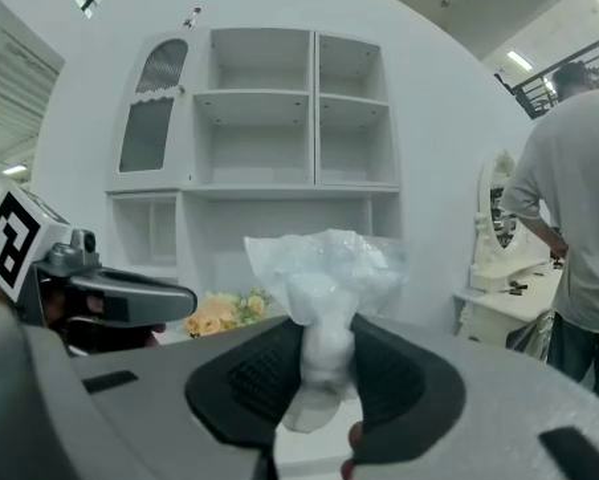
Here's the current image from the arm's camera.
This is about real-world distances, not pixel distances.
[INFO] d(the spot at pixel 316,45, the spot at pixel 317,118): 33.0 centimeters
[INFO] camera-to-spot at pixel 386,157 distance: 64.2 centimeters
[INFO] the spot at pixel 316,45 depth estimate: 54.0 centimeters
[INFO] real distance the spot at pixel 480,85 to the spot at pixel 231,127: 175.0 centimeters
